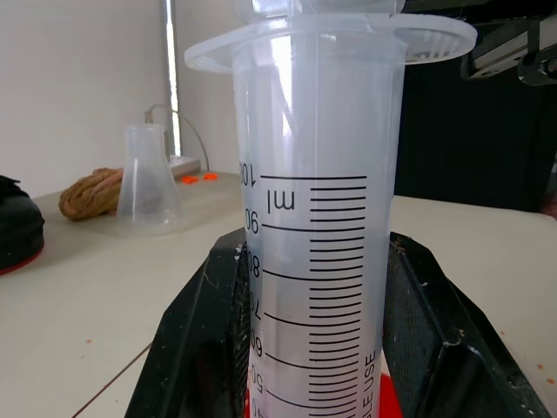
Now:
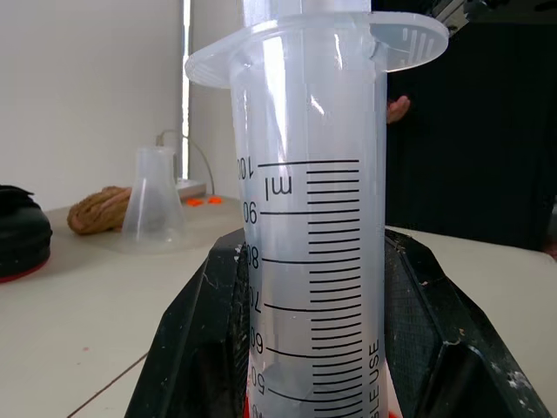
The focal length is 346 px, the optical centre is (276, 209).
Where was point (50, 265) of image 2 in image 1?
[45, 254]
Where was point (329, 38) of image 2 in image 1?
moved
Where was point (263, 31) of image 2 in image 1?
moved
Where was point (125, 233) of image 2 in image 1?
[121, 217]
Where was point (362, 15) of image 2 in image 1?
moved
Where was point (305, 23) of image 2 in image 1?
moved
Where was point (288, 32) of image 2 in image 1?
moved
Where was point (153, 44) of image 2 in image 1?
[133, 13]
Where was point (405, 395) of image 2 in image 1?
on the gripper
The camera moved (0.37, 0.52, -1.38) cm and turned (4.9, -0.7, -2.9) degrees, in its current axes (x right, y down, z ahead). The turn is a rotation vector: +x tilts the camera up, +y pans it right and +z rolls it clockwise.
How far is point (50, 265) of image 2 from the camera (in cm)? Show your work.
In image 1: (45, 254)
Lens distortion: small
Without the rotation = (45, 254) rotated by (-4.9, 0.7, 2.9) degrees = (45, 272)
Parallax in y = 272 - 265 = 7 px, too small to triangulate
Depth by eye ≈ 36.3 cm
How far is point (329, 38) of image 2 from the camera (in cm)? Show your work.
In image 1: it moved, so can't triangulate
Depth by eye ≈ 7.0 cm
